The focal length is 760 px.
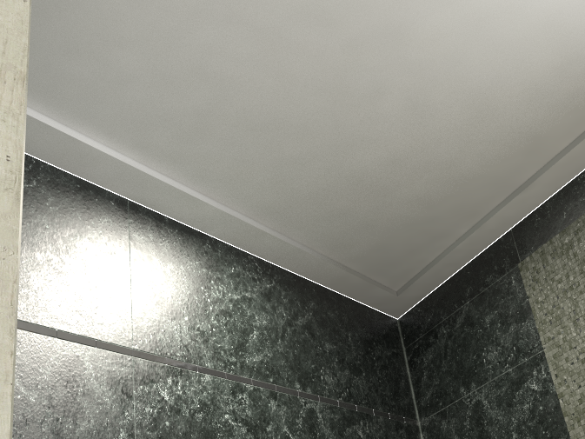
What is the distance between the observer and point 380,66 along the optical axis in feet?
8.13

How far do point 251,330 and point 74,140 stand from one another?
106cm

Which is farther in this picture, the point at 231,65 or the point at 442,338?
the point at 442,338

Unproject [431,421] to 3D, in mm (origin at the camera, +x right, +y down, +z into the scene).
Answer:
(724, 1056, 3884)

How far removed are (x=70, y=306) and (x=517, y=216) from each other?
1976 millimetres

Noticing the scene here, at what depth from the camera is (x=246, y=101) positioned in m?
2.56

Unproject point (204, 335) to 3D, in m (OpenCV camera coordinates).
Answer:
(-0.33, 0.44, 2.93)

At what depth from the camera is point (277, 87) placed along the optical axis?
2518 millimetres

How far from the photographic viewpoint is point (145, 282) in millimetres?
2806

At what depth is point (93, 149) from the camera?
2.65 meters

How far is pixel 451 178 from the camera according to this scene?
3.12m

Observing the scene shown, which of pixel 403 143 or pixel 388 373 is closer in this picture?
pixel 403 143

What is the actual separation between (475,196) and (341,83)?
1.03 metres

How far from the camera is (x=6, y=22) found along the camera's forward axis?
1208mm

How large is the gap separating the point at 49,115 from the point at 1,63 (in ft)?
4.62

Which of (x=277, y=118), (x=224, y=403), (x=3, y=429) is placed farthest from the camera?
(x=224, y=403)

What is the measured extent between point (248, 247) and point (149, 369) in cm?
86

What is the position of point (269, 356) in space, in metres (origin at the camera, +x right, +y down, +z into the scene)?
(-0.09, 0.58, 3.20)

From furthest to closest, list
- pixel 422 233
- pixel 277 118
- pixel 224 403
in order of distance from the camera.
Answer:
pixel 422 233
pixel 224 403
pixel 277 118

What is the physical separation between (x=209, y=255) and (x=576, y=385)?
1.61m

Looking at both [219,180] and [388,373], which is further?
[388,373]

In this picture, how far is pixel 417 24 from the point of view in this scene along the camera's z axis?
2333 millimetres

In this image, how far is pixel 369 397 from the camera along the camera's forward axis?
145 inches
